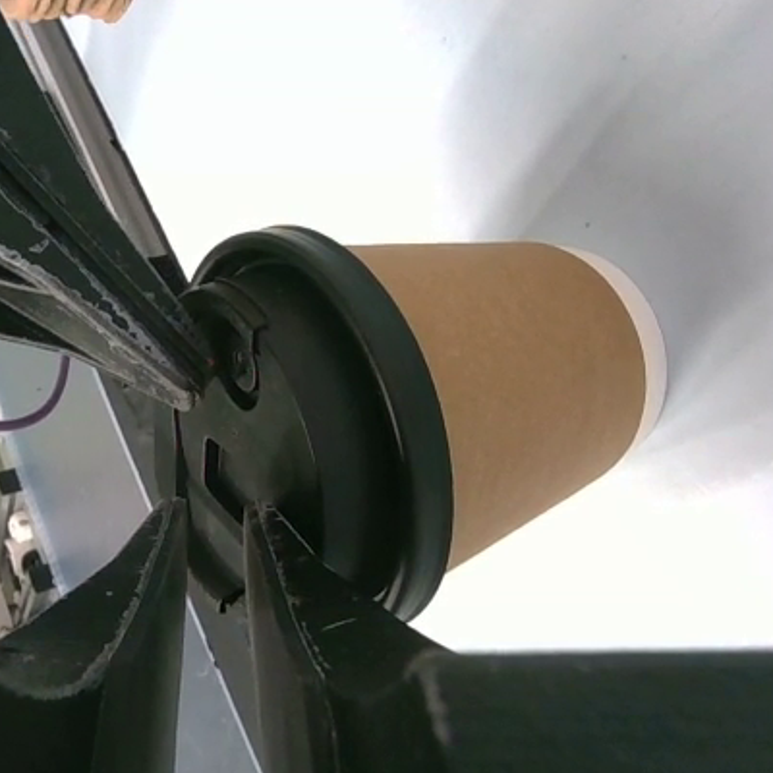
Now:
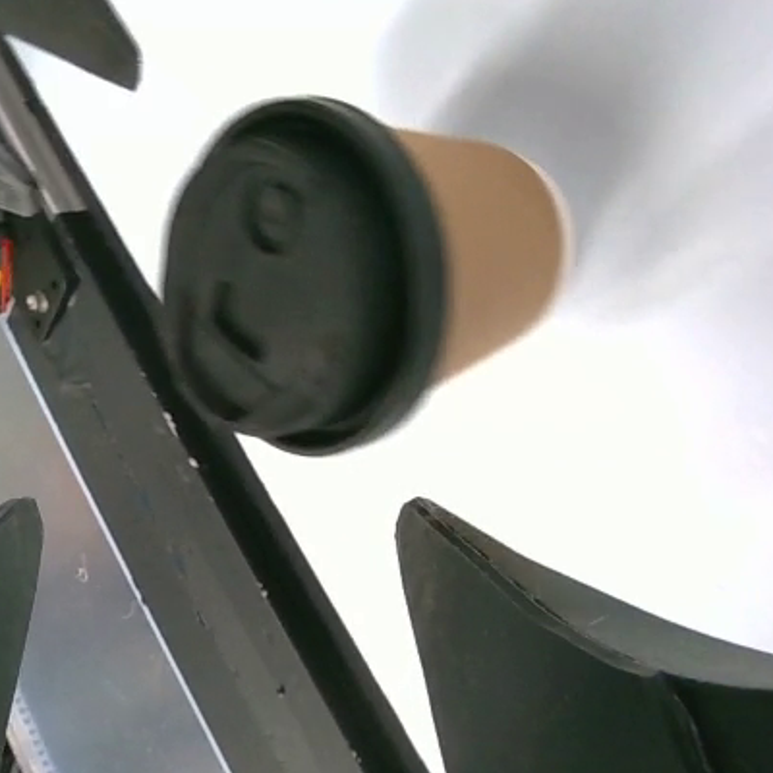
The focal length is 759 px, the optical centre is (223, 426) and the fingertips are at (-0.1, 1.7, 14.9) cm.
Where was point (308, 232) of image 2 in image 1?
[269, 386]
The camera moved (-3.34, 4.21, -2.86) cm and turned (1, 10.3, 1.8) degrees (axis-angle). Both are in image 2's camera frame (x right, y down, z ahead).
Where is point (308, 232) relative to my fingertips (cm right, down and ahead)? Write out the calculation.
Same point in image 1: (269, 386)
Lens distortion: small
Corrected for the turn = (269, 386) rotated by (-1, -10.3, -1.8) degrees = (131, 400)
Shift in x = 131 − 308 = -177 px
Pixels from centre = 131 − 223 = -92 px
Depth = (focal length × move right − pixels from centre × move ahead) / shift = (759 × (-3.34) − (-92) × (-2.86)) / (-177) = (-2535.06 − 263.12) / (-177) = -2798.18 / (-177) = 15.8 cm
Right of the camera = (x − centre x) × depth / focal length = (308 − 223) × 15.8 / 759 = 1.8 cm
Down from the camera = (y − centre y) × depth / focal length = (232 − 426) × 15.8 / 759 = -4.0 cm
From the fingertips = (right, down, depth) − fingertips = (1.8, -4.0, 15.8) − (-0.1, 1.7, 14.9) = (1.9, -5.7, 0.9) cm
Would closing now pinch that exact spot? no
